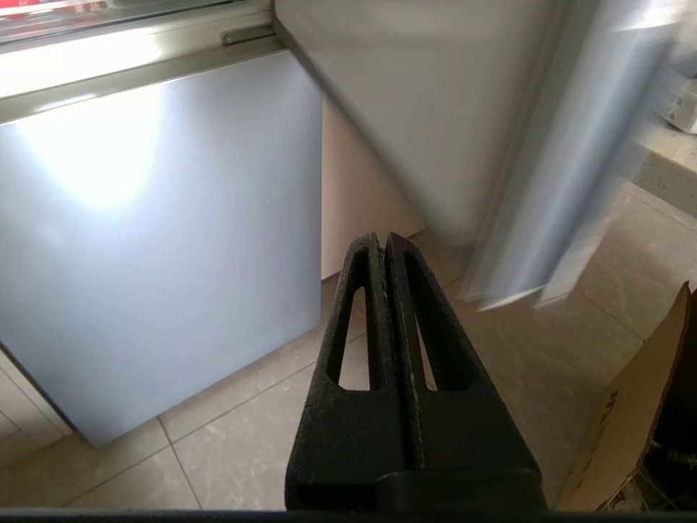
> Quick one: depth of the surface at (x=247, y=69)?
28.0 in.
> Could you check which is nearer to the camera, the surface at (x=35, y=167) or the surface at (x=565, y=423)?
The surface at (x=35, y=167).
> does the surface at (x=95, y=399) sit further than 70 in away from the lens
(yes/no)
No.
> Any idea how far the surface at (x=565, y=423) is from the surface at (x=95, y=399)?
43.5 in.
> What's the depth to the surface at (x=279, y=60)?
28.9 in.
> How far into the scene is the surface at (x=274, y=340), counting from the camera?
48.0 in.
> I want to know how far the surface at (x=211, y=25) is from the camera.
27.7 in.
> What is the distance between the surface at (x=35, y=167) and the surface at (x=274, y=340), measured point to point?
28.7 in.
